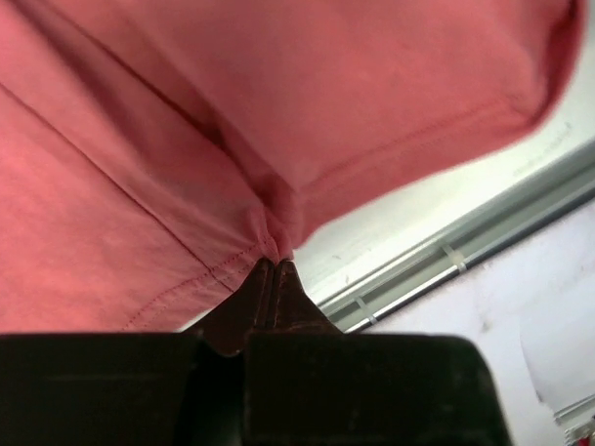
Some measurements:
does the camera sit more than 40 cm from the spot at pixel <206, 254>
No.
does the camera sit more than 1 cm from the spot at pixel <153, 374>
Yes.
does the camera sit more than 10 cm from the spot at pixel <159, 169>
Yes.
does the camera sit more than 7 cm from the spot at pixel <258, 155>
Yes.
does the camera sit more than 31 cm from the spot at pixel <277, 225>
No.
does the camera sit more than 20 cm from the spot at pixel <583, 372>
Yes.
